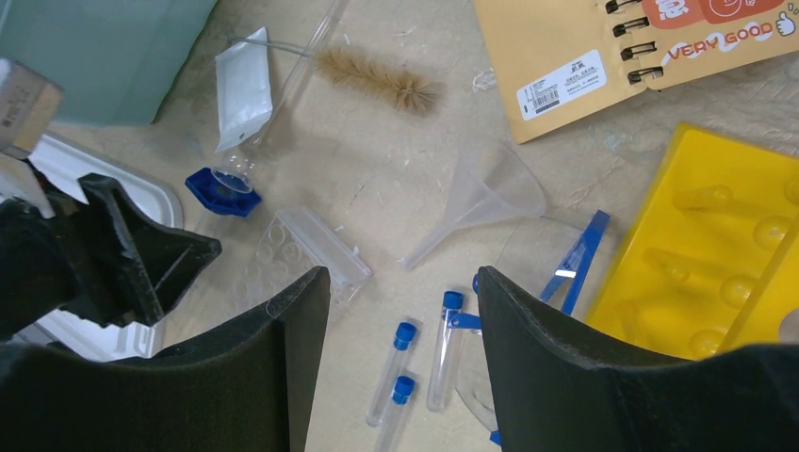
**Question:** Would the NumPy slice img[:, img.shape[1] // 2:] include the brown notebook?
1) yes 2) no
**Answer:** 1)

**Question:** Moving the brown notebook away from the photo's centre by pushing: which side is the pusher on, left or right?
1) left 2) right
**Answer:** 1)

